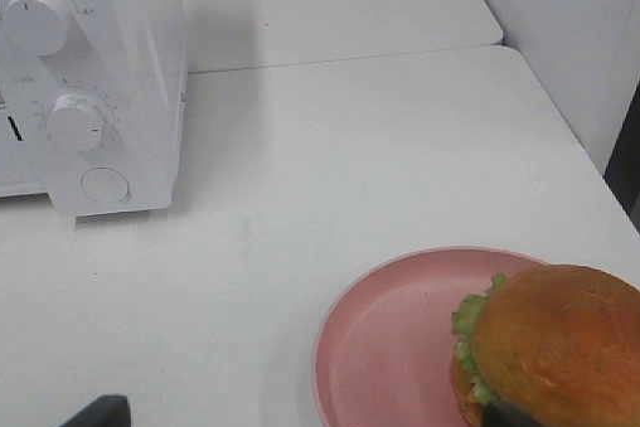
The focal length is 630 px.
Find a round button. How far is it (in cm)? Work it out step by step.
Location: (105, 185)
Edges: (82, 185), (127, 185)
Apparent size = 127 - 82 = 45 px
True size ~ 3.4 cm
Depth = focal length * true size / apparent size = 630 * 3.4 / 45 = 47.6 cm
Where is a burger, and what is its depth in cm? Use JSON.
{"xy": [562, 340], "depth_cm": 32.0}
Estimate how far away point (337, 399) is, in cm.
40.4
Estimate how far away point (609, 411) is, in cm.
31.5
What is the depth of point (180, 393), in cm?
41.9
